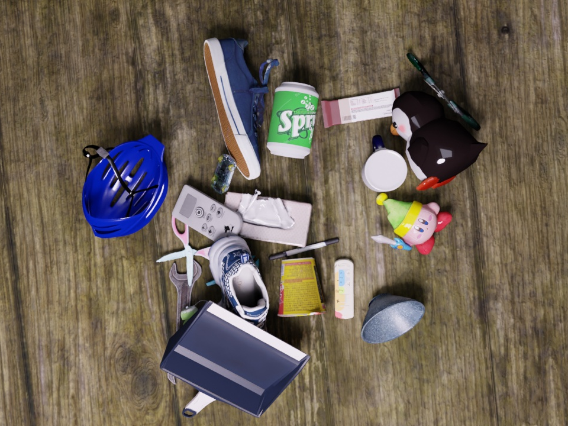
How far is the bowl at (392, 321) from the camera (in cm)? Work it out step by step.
Edges: (365, 317), (422, 317)
Real span across the line of sight ≈ 11.4 cm
Apparent span = 422 − 365 = 57 px
Focal length ≈ 540 px
Depth = focal length × real span ÷ apparent span = 540 × 11.4 ÷ 57 = 108.0 cm
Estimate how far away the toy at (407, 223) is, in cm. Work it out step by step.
Edges: (376, 203), (452, 217)
Real span across the line of sight ≈ 15.4 cm
Apparent span = √((452 − 376)² + (217 − 203)²) = 77 px
Depth = focal length × real span ÷ apparent span = 540 × 15.4 ÷ 77 = 108.0 cm
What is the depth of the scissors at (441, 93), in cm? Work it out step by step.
Edges: (406, 54), (477, 130)
Real span across the line of sight ≈ 20.1 cm
Apparent span = √((477 − 406)² + (130 − 54)²) = 104 px
Depth = focal length × real span ÷ apparent span = 540 × 20.1 ÷ 104 = 104.4 cm
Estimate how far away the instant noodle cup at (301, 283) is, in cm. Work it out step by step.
Edges: (301, 258), (301, 316)
Real span across the line of sight ≈ 11.8 cm
Apparent span = 316 − 258 = 58 px
Depth = focal length × real span ÷ apparent span = 540 × 11.8 ÷ 58 = 109.9 cm
